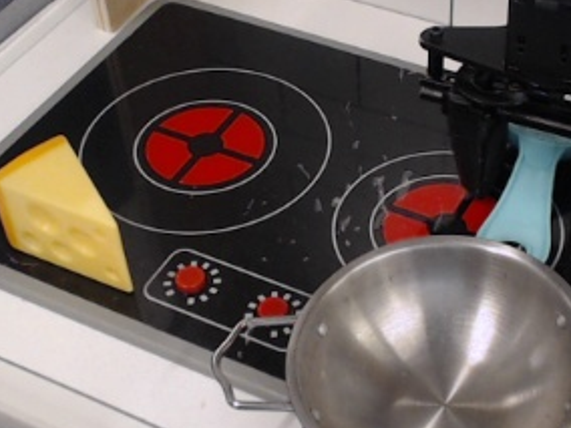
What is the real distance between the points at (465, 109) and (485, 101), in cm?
0.9
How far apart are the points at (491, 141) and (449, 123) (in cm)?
2.6
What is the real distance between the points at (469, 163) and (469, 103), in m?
0.030
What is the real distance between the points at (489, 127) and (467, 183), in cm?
2.4
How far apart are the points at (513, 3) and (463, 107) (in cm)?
5.2
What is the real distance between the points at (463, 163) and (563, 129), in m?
0.044
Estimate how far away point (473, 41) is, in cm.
46.3
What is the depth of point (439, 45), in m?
0.462
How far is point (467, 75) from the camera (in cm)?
46.6
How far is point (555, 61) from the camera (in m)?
0.436
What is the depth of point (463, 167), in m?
0.488
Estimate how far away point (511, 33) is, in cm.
43.7
